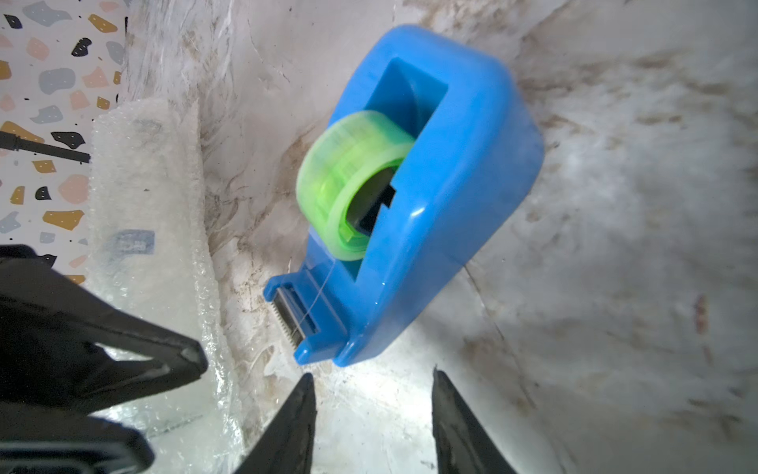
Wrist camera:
Quick sanity check: is the bubble wrap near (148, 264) closer than 100mm to the end effector tips? Answer yes or no. -> No.
